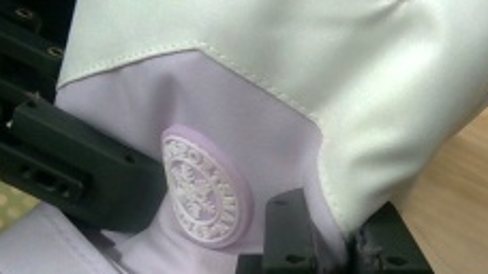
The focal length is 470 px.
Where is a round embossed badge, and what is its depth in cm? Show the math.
Position in the image: (208, 191)
Opposite edges: (194, 130), (222, 244)
Apparent size = sqrt((222 - 194)^2 + (244 - 130)^2) = 117 px
Physical size: about 2.9 cm
Distance = focal length * physical size / apparent size = 470 * 2.9 / 117 = 11.6 cm
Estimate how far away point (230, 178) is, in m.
0.106
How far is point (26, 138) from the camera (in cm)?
9.4
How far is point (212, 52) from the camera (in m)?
0.092
